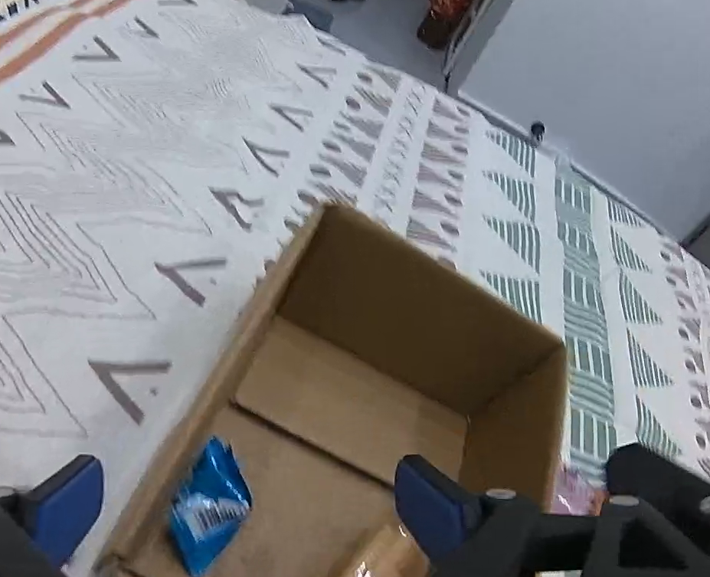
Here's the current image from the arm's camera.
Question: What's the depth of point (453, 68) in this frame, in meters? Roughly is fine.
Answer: Estimated at 1.73 meters.

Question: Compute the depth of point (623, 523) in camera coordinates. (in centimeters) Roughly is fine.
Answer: Close to 8 centimeters.

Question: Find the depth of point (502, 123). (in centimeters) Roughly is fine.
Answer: I'd estimate 162 centimeters.

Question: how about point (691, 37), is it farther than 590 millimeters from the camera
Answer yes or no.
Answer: Yes

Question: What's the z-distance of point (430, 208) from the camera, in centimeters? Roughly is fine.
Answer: It's roughly 51 centimeters from the lens.

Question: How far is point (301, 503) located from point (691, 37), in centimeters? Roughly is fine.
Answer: My estimate is 162 centimeters.

